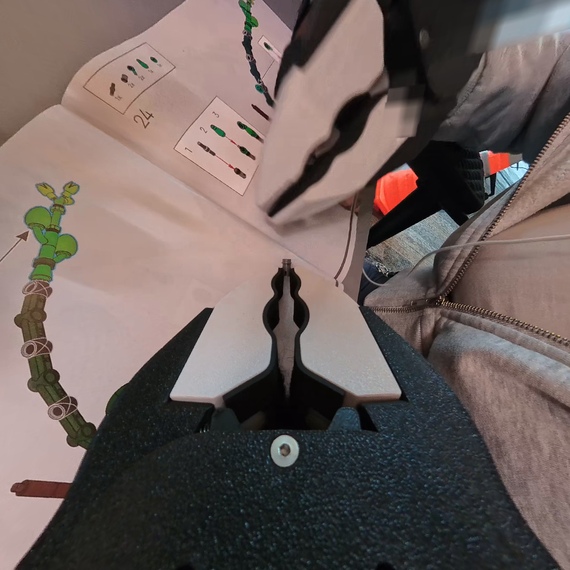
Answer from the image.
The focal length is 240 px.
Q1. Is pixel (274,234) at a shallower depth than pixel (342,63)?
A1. No

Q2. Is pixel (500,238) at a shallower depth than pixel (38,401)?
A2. No

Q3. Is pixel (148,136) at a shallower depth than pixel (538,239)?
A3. Yes

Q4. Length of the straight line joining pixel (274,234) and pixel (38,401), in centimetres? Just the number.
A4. 12.8

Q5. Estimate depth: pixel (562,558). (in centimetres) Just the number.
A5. 10.8

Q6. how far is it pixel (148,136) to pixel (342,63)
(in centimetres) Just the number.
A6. 9.9

